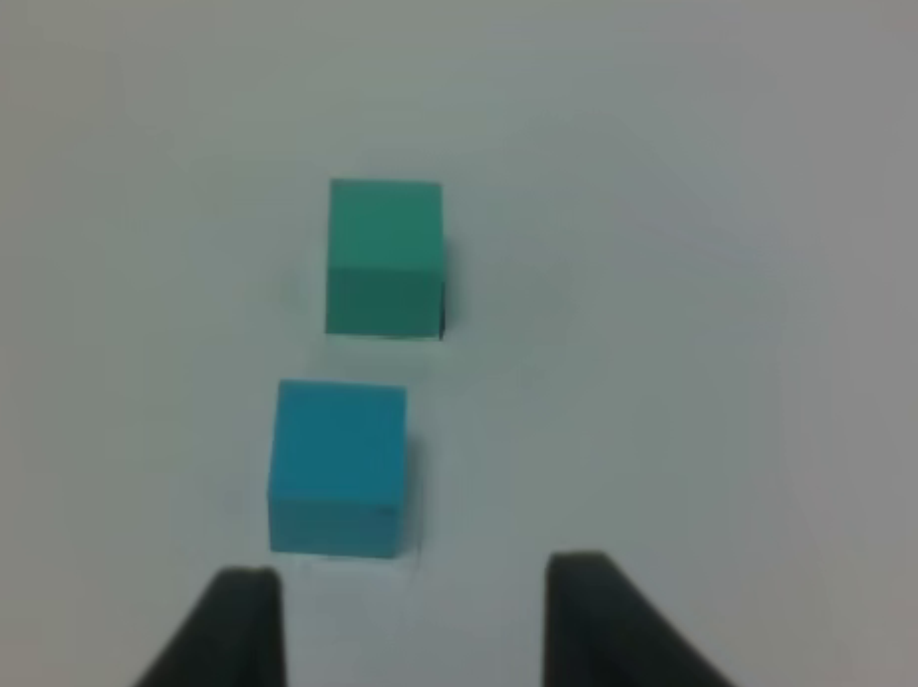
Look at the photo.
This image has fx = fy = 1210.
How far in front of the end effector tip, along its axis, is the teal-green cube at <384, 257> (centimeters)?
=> That'd be 29.0 cm.
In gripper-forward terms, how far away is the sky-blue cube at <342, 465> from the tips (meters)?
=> Looks like 0.220 m.
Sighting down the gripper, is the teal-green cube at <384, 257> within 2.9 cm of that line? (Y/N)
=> N.
